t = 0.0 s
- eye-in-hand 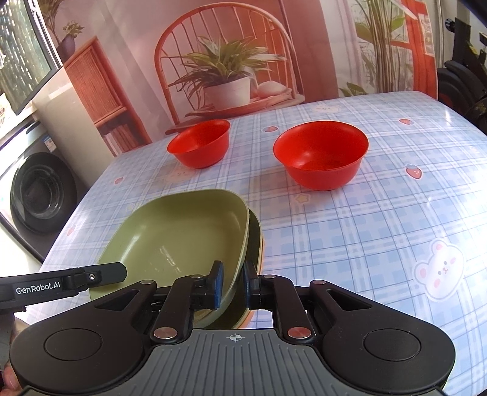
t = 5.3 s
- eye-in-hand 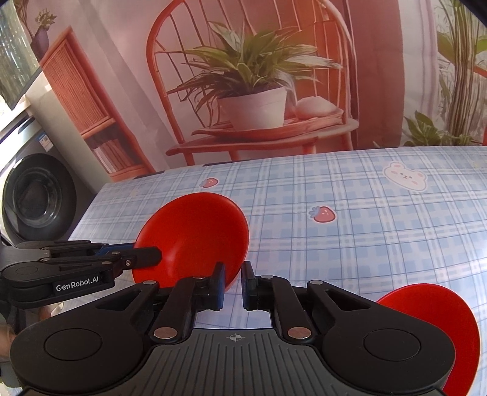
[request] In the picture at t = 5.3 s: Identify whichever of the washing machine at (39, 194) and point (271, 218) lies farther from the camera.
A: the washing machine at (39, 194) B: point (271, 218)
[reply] A: the washing machine at (39, 194)
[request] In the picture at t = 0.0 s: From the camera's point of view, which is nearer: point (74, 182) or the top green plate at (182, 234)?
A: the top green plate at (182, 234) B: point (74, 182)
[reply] A: the top green plate at (182, 234)
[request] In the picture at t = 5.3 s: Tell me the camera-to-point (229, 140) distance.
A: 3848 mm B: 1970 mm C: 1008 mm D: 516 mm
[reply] D: 516 mm
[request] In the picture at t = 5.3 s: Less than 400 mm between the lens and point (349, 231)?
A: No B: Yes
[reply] B: Yes
